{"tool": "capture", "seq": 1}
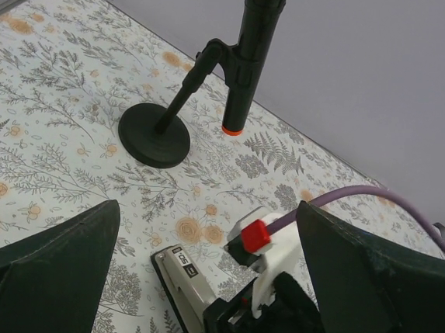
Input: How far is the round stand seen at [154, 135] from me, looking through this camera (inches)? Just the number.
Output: 18
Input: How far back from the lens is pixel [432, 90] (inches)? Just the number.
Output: 25
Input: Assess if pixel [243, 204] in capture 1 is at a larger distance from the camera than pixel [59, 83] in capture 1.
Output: yes
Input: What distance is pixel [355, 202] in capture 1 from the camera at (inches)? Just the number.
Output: 28
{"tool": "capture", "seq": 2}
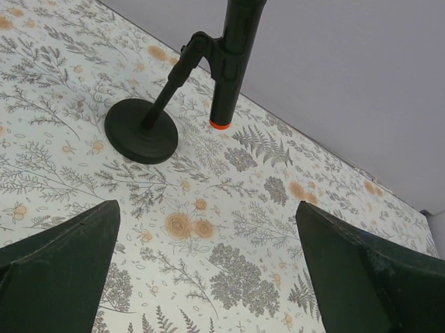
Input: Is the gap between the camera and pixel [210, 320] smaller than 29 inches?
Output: yes
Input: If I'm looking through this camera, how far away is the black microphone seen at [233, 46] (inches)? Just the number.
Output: 13
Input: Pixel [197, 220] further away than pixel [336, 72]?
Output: no
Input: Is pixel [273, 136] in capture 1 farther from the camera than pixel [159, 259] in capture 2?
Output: yes
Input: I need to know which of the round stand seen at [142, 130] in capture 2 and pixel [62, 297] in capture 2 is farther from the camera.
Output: round stand seen at [142, 130] in capture 2
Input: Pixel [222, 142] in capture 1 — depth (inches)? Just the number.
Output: 22
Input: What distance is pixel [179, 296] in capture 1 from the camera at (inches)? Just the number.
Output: 14
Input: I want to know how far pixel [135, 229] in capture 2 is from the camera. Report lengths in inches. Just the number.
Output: 15
